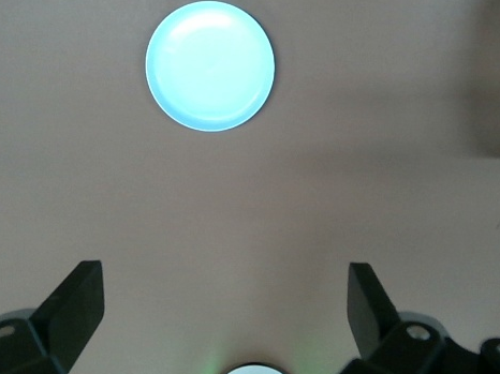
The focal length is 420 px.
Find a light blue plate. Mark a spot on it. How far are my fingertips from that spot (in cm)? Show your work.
Where the fingertips would meet: pixel (225, 285), depth ≈ 16.4 cm
Light blue plate: pixel (210, 55), depth ≈ 60.1 cm
Forward = object depth − fingertip depth = 60.1 − 16.4 = 43.7 cm
Right of the fingertips ≈ -4.8 cm
Down from the fingertips ≈ -16.9 cm
Total distance = √(forward² + right² + down²) = √(43.7² + (-4.8)² + (-16.9)²) = 47.1 cm
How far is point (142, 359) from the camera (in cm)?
72.9
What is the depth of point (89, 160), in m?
0.65
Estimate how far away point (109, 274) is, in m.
0.69
